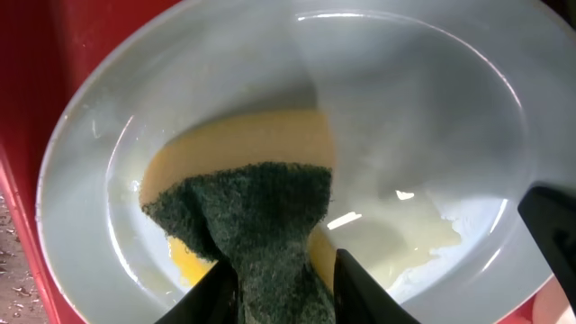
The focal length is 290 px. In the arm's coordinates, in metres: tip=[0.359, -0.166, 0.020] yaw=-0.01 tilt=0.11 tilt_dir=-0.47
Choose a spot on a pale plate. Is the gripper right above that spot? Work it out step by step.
Pale plate: pixel (438, 76)
Going straight down, the gripper lands at: (286, 266)
Offset right in the image ≈ 0.050 m
Offset up in the image ≈ 0.055 m
Image right, in the arm's axes = (cos(yaw), sin(yaw)) = (cos(-0.01), sin(-0.01)) = (1.000, -0.010)
Image up, in the arm's axes = (-sin(yaw), cos(yaw)) = (0.010, 1.000)
Move = offset right × image right + offset up × image up = 0.050 × (1.000, -0.010) + 0.055 × (0.010, 1.000) = (0.051, 0.054) m
New position = tip + move = (0.359, -0.166) + (0.051, 0.054) = (0.410, -0.112) m
Length of the move = √(0.051² + 0.054²) = 0.074 m
Lined up (within 0.02 m)? 0.074 ≥ 0.02, so no
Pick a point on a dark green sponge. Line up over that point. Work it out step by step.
Dark green sponge: pixel (243, 212)
Going straight down, the gripper lands at: (286, 266)
Offset right in the image ≈ -0.012 m
Offset up in the image ≈ 0.021 m
Image right, in the arm's axes = (cos(yaw), sin(yaw)) = (cos(-0.01), sin(-0.01)) = (1.000, -0.010)
Image up, in the arm's axes = (-sin(yaw), cos(yaw)) = (0.010, 1.000)
Move = offset right × image right + offset up × image up = -0.012 × (1.000, -0.010) + 0.021 × (0.010, 1.000) = (-0.012, 0.021) m
New position = tip + move = (0.359, -0.166) + (-0.012, 0.021) = (0.347, -0.145) m
Length of the move = √((-0.012)² + 0.021²) = 0.024 m
Lined up already (within 0.02 m)? 0.024 ≥ 0.02, so no
